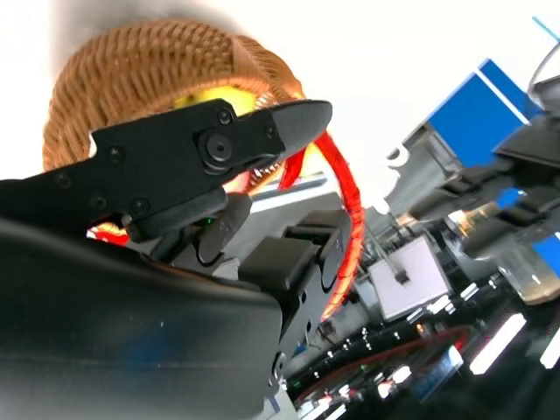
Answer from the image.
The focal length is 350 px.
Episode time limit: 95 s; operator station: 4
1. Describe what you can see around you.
A brown wicker basket with something yellow inside sits on a white surface, partly hidden behind my black gripper. A curved red strip is near the gripper's fingers, and another dark robotic gripper is at the right. The background looks like a large indoor space with bright lights and blue panels.
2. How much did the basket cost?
I can't tell the basket's price from this photo.
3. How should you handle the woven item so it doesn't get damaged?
Grip it gently, without crushing it.
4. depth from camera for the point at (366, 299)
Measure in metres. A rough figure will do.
Estimated at 4.8 meters.
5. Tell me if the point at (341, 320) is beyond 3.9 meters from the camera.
Yes
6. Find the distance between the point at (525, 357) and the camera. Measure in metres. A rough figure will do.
About 4.0 meters from the camera.
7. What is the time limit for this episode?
The time limit for this episode is 95 s.
